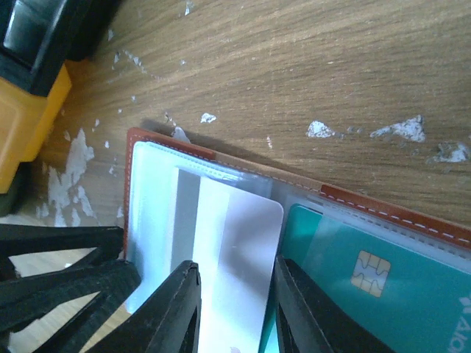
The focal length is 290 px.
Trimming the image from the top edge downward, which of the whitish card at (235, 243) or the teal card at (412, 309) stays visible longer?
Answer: The teal card.
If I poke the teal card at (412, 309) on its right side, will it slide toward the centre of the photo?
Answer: Yes.
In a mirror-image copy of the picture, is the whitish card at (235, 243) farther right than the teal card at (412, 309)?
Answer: Yes.
